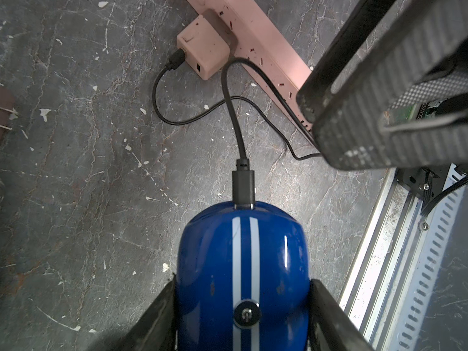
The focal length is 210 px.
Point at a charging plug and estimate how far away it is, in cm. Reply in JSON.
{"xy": [200, 40], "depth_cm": 19.1}
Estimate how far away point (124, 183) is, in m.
0.194
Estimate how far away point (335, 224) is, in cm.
24.9
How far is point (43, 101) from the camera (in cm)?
18.2
